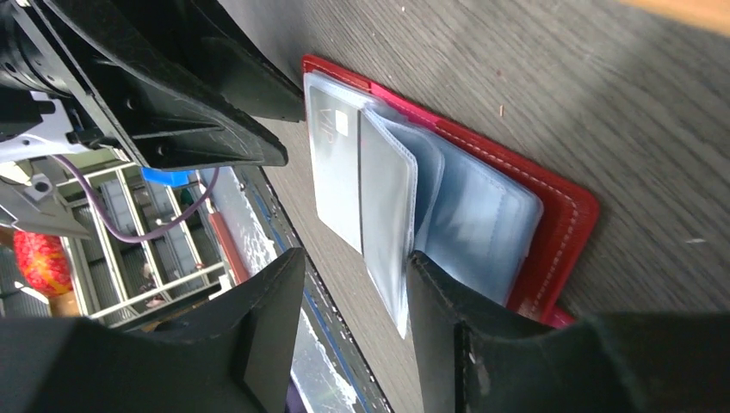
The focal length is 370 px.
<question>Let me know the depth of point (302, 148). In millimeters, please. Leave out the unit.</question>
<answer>259</answer>
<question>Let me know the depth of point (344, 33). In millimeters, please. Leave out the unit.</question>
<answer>163</answer>
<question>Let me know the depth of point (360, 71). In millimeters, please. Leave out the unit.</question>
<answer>164</answer>
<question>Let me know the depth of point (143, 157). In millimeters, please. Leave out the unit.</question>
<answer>198</answer>
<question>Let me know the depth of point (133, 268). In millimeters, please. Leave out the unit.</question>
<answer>3609</answer>
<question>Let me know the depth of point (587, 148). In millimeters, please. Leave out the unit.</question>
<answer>90</answer>
